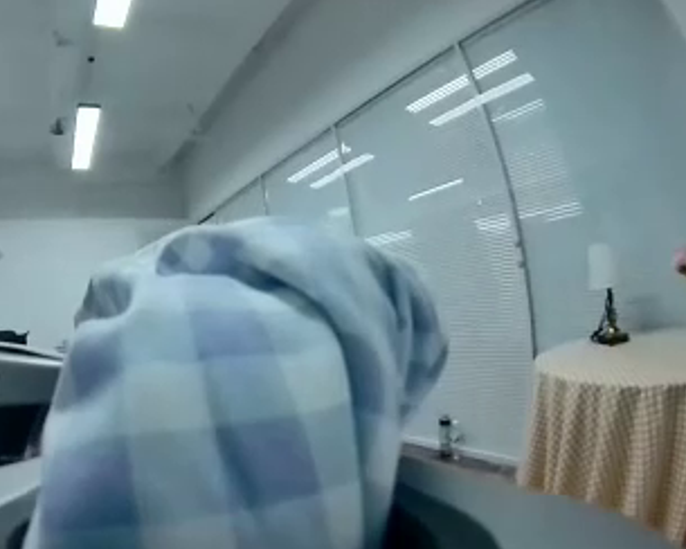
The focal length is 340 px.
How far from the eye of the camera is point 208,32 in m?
2.40

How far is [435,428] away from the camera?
217.3cm

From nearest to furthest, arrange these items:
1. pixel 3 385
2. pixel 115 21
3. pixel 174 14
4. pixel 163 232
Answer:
pixel 3 385, pixel 115 21, pixel 174 14, pixel 163 232

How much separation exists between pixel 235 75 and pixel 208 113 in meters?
0.70

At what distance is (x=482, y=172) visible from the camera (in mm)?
1924

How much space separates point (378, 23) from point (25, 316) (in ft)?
15.98

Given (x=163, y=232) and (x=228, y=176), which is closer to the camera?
(x=228, y=176)

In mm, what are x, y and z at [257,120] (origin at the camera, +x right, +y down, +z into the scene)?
(-813, -1634, 3342)

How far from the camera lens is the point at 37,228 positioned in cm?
324.3

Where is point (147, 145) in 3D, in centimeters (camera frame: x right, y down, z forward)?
(-251.8, -181.1, 388.5)

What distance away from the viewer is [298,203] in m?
3.03

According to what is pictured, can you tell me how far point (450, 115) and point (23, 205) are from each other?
4.95 meters

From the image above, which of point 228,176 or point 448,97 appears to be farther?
point 228,176

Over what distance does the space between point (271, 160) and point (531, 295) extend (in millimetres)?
2513

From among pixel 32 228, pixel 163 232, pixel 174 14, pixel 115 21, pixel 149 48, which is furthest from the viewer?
pixel 163 232

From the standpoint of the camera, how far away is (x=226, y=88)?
139.90 inches

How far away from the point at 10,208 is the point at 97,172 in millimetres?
1391

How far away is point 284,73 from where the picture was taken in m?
2.97

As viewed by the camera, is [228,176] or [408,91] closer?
[408,91]

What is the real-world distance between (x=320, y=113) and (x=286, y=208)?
89.9 centimetres

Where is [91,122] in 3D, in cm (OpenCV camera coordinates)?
(-207.0, -138.2, 224.0)

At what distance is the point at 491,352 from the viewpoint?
1941mm

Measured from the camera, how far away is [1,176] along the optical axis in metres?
2.94
